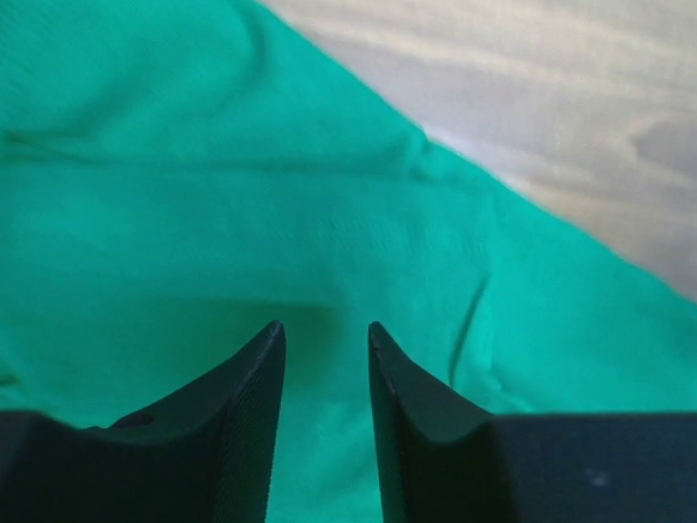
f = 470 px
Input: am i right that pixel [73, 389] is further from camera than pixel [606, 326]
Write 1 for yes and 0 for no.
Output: 0
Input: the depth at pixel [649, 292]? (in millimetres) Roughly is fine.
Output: 251 millimeters
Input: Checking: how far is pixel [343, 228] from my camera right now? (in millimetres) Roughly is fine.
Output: 161 millimeters
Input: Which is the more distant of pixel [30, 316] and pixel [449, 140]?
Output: pixel [449, 140]
